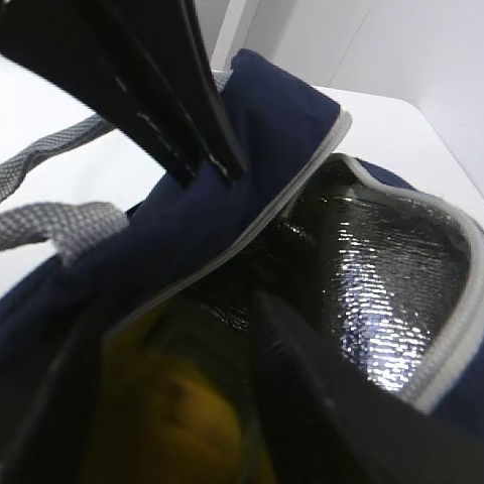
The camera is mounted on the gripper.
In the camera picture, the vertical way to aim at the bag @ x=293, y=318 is up.
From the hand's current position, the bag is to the right.
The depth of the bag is 4.0 inches.
